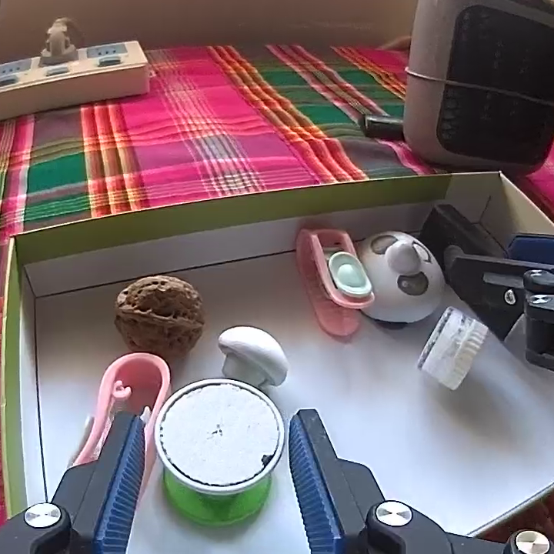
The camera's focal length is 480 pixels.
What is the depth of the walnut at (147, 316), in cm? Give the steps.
True size: about 3.1 cm
Opposite edges: (115, 314), (204, 320)
Size in pixels = sqrt((204 - 115)^2 + (320 - 314)^2) = 89 px
Distance = focal length * true size / size in pixels = 480 * 3.1 / 89 = 16.7 cm
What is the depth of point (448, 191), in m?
0.21
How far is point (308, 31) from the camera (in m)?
0.49
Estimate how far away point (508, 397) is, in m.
0.16
